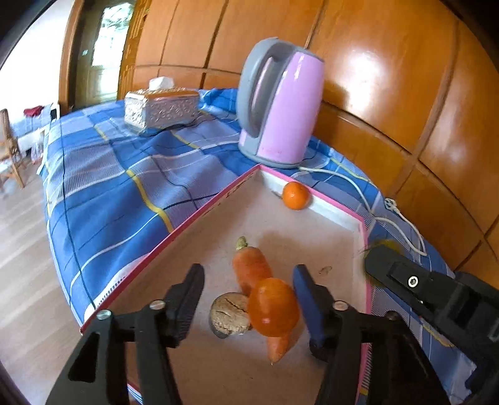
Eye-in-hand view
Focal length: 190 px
The tangerine at <295, 193> measures four centimetres across.
From the lens, the silver tissue box is about thirty-four centimetres away.
Straight-line distance, the silver tissue box at <162, 108> to the carrot at <250, 264>: thirty-nine centimetres.
The carrot at <250, 264> lies at roughly fifteen centimetres from the camera.
